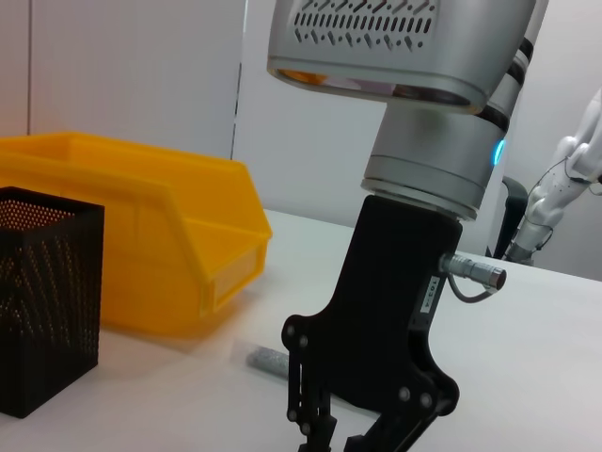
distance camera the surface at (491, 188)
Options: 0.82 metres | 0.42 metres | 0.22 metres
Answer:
0.82 metres
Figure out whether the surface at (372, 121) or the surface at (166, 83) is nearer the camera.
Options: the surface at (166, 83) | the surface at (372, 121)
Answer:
the surface at (166, 83)
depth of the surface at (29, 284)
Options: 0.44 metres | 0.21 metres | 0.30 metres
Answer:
0.30 metres
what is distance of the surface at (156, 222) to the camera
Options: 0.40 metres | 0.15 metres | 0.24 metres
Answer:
0.40 metres
